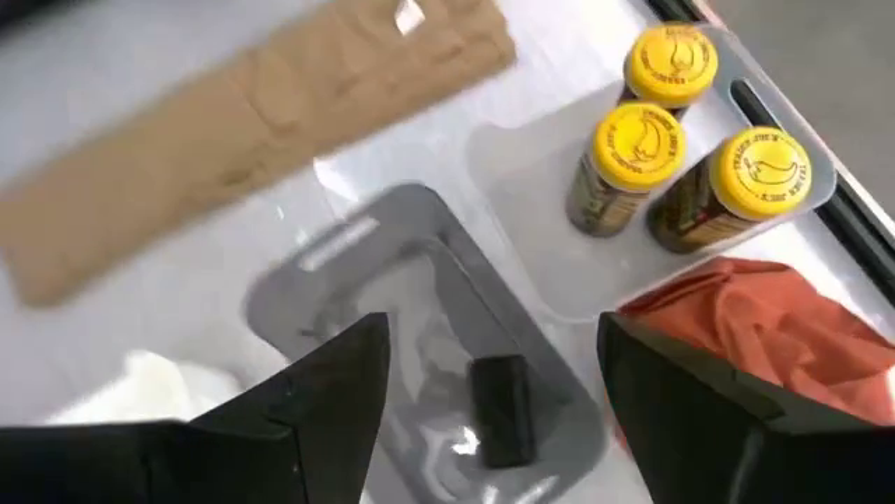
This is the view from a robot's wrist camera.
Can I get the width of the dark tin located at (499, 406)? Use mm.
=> 32 millimeters
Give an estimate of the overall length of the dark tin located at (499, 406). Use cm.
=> 5.9 centimeters
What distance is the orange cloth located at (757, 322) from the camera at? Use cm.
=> 28.6 centimeters
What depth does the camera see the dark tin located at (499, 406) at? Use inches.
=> 9.7 inches
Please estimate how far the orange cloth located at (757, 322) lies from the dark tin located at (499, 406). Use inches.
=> 7.0 inches
